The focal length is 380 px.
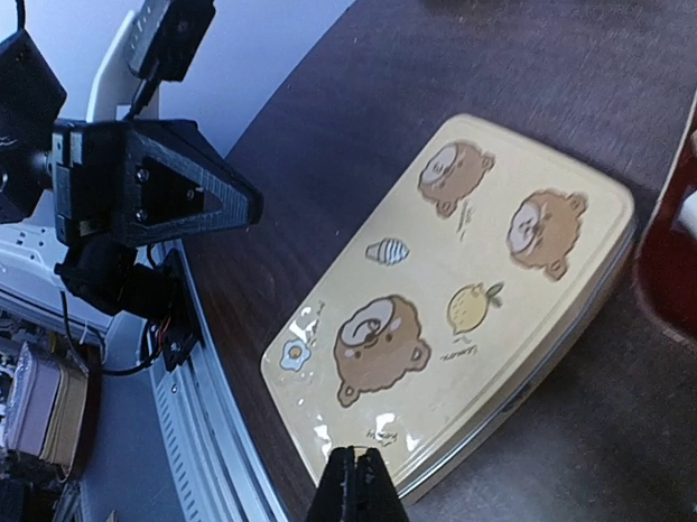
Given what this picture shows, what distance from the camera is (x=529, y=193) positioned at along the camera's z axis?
0.152 metres

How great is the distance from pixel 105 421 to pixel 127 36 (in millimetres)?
576

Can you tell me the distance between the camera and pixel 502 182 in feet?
0.534

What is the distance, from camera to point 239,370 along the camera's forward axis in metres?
0.316

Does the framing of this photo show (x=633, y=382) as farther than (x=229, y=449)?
No

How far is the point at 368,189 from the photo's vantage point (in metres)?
0.302

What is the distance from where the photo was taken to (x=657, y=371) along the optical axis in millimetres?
126

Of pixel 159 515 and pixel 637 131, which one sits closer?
pixel 637 131

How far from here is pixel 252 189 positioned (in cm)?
16.9

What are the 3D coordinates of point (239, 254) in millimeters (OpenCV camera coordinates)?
(-116, -7, 395)

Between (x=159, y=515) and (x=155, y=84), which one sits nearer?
(x=155, y=84)

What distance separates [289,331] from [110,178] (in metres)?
0.132

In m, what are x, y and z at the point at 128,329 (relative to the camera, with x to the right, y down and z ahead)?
(-0.364, 0.114, 0.550)

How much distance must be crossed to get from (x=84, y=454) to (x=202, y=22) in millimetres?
689

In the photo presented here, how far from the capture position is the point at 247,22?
1.610 ft

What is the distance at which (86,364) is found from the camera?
573 millimetres

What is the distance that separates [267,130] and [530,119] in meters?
0.358

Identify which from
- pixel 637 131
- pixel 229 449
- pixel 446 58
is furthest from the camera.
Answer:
pixel 446 58

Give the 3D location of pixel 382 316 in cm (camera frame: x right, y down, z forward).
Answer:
(1.6, 2.6, 18.0)

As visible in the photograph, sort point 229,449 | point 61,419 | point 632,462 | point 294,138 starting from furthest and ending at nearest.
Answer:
point 61,419 → point 294,138 → point 229,449 → point 632,462

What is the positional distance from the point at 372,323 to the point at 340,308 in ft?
0.076

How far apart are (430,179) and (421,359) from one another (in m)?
0.091

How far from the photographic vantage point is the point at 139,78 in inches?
6.72
